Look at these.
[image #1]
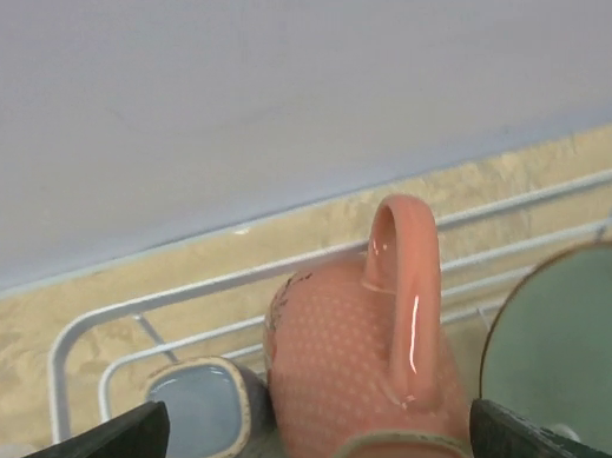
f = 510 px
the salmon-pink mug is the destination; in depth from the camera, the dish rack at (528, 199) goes closer
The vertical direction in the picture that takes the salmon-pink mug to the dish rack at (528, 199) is up.
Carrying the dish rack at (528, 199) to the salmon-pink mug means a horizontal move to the left in the frame.
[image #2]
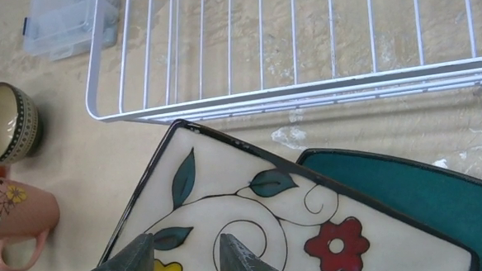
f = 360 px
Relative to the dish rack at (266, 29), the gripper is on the left.
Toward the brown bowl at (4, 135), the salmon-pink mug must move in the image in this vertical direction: up.
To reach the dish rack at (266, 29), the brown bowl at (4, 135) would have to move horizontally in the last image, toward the right.
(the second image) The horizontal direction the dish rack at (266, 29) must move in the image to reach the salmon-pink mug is left.
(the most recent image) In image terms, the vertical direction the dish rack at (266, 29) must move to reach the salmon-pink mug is down.
